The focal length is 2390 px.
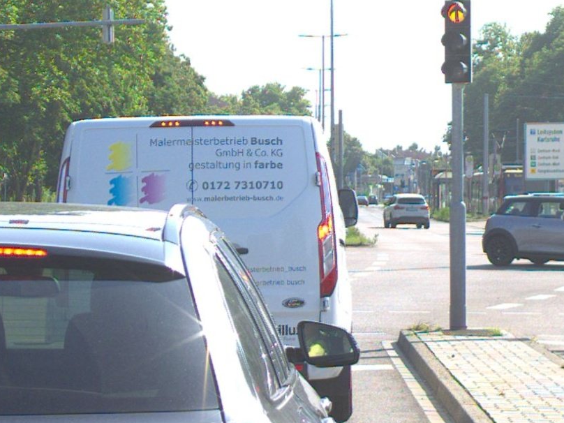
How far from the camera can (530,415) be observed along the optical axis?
1467 centimetres

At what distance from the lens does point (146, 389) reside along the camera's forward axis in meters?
4.63

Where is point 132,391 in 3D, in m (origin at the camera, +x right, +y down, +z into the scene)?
(-0.29, 0.35, 4.62)

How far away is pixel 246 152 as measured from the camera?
48.4 feet

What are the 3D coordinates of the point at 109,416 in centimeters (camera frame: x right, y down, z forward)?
(-33, 39, 463)

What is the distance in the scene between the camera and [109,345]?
4714mm

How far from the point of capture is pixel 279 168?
1476 cm

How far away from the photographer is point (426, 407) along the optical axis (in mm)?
16566

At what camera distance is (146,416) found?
4.61 m

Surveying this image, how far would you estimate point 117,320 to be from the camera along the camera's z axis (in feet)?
15.3

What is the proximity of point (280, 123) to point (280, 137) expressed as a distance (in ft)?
0.32

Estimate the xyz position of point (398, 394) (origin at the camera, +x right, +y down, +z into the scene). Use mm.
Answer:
(854, 1332, 17561)

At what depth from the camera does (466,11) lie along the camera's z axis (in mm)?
22993

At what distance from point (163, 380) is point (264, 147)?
10103 mm
